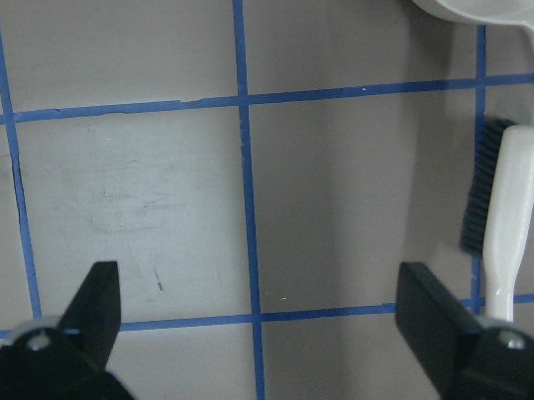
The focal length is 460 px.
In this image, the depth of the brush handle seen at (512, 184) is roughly 42.3 cm.
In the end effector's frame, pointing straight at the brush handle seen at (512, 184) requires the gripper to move down.
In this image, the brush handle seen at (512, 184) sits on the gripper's right.
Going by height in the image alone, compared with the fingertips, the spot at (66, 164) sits higher.
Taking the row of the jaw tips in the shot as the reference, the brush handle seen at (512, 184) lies above it.
